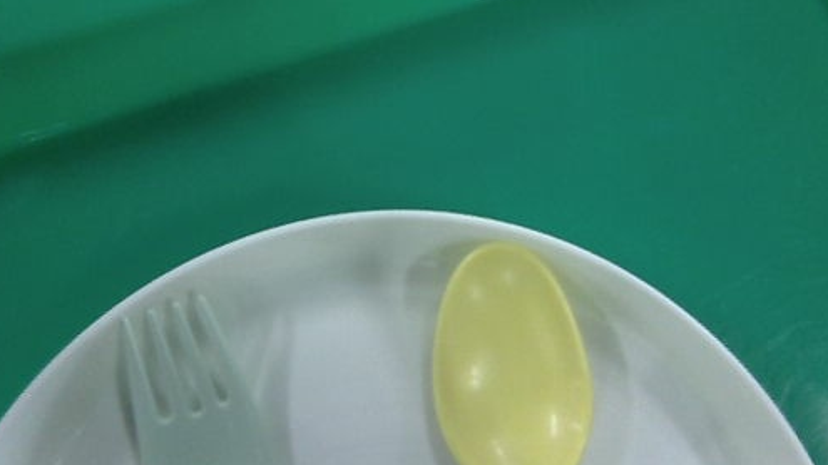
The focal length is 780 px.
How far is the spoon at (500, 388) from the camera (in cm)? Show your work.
Real size ~ 3.4 cm
Opposite edges: (432, 388), (592, 388)
Size in pixels = 592 - 432 = 160 px
Distance from the camera = focal length * real size / size in pixels = 780 * 3.4 / 160 = 16.6 cm
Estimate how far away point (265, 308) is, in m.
0.167
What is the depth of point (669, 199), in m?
0.183
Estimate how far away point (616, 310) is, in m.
0.168
